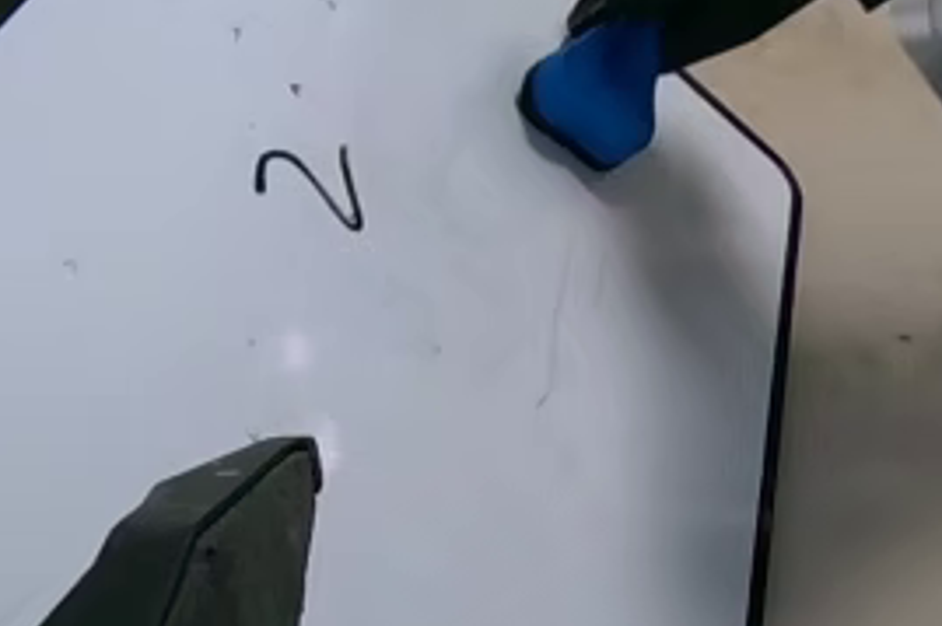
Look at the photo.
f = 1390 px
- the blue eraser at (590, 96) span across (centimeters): 3.3
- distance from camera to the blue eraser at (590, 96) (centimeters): 33.9
